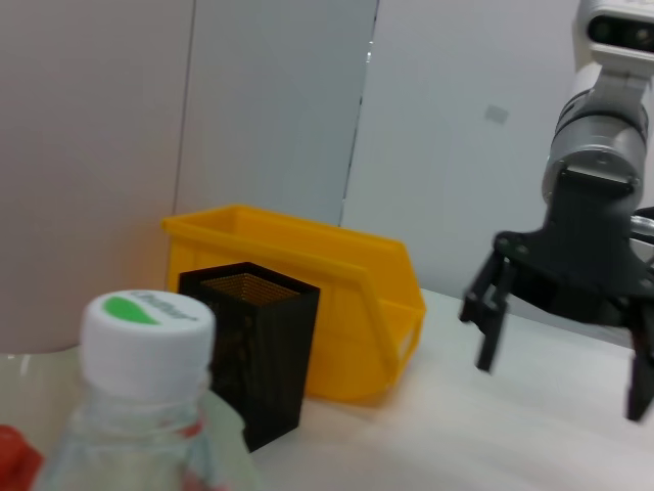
Input: Where in the image do you see a yellow bin, and how far from the camera (in cm)?
Output: (308, 277), 49.3 centimetres
Input: Point to a pen holder, then give the depth in cm.
Output: (250, 349), 39.5 centimetres
